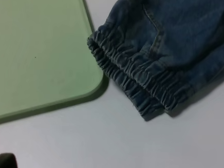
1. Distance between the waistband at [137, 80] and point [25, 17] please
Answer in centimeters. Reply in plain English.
A string stretched from the waistband at [137, 80] to point [25, 17] would measure 21.6 cm.
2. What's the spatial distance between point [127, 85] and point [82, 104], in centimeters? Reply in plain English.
Going straight from point [127, 85] to point [82, 104] covers 6.5 cm.
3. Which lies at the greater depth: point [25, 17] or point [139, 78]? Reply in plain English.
Between point [25, 17] and point [139, 78], the one lying at greater depth is point [25, 17].
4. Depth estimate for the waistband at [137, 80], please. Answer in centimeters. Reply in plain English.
Looking through the camera, the waistband at [137, 80] is about 36.2 cm away.
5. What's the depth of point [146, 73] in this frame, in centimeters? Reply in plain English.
Point [146, 73] is at a depth of 36.2 cm.
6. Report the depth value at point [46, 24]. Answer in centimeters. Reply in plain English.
Point [46, 24] sits 46.7 cm from the camera.
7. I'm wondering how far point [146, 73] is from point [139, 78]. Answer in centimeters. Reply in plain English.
Measured point to point, point [139, 78] and point [146, 73] are 1.0 cm apart.
